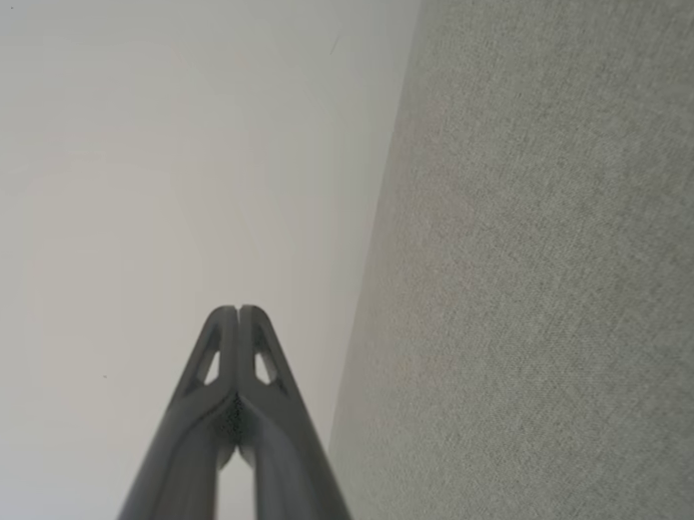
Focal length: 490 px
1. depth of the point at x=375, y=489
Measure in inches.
16.4 in
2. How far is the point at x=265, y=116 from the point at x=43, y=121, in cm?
24.6 cm
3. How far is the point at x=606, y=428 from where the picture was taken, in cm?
18.7 cm
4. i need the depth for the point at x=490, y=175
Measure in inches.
9.8 in
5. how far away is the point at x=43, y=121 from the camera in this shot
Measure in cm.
47.5 cm
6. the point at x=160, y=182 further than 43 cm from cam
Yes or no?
Yes
